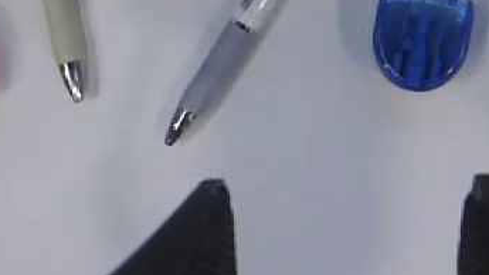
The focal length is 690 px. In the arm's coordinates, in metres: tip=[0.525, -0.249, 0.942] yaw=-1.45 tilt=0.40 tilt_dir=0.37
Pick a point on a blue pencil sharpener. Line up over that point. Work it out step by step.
Blue pencil sharpener: at (424, 36)
Where the gripper would land: (374, 101)
Error right in the image ≈ 0.019 m
Error up in the image ≈ 0.026 m
Image right, in the arm's axes = (cos(yaw), sin(yaw)) = (cos(-1.45), sin(-1.45)) = (0.121, -0.993)
Image up, in the arm's axes = (-sin(yaw), cos(yaw)) = (0.993, 0.121)
Move = error right × image right + error up × image up = 0.019 × (0.121, -0.993) + 0.026 × (0.993, 0.121) = (0.028, -0.016) m
Target = tip + move = (0.525, -0.249) + (0.028, -0.016) = (0.553, -0.265) m
Length of the move = √(0.028² + (-0.016)²) = 0.032 m
Lined up before the move (within 0.02 m)? 0.032 ≥ 0.02, so no
